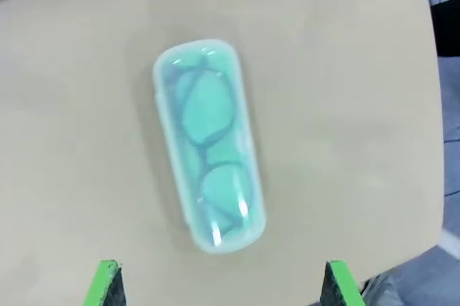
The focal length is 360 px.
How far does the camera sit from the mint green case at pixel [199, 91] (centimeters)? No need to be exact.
25 centimeters, roughly.
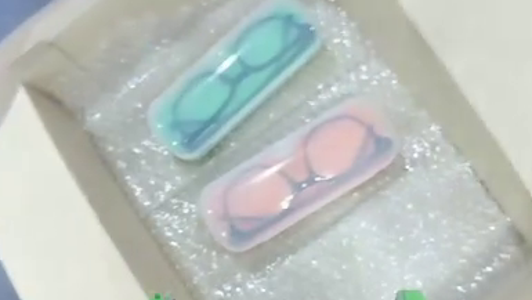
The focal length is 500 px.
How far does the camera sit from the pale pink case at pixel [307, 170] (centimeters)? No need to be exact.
41 centimeters, roughly.
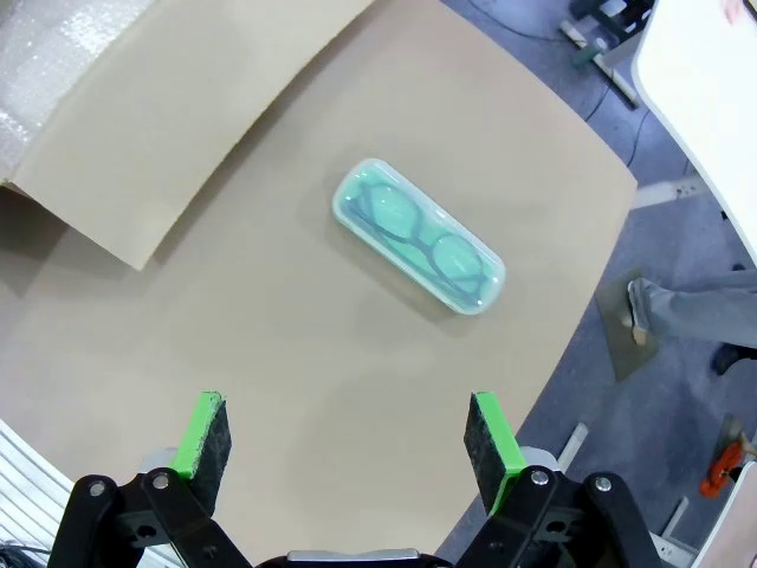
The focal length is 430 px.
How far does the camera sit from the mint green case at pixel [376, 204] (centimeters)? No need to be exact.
33 centimeters, roughly.
